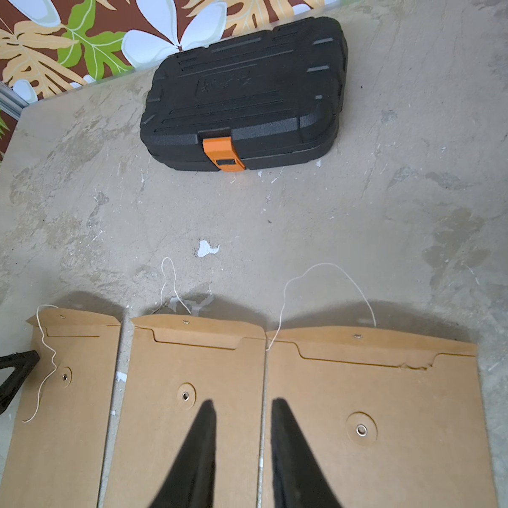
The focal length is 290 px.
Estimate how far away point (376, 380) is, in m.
0.246
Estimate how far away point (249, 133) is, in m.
0.304
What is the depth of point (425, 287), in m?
0.255
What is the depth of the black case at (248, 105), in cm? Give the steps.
Real size ≈ 24.9 cm
Opposite edges: (140, 135), (344, 79)
Apparent size = sqrt((344 - 140)^2 + (135 - 79)^2) = 212 px
Distance = focal length * real size / apparent size = 290 * 24.9 / 212 = 34.1 cm
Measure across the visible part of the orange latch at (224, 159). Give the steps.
Real size ≈ 4.6 cm
Opposite edges: (214, 138), (230, 171)
Apparent size = sqrt((230 - 214)^2 + (171 - 138)^2) = 37 px
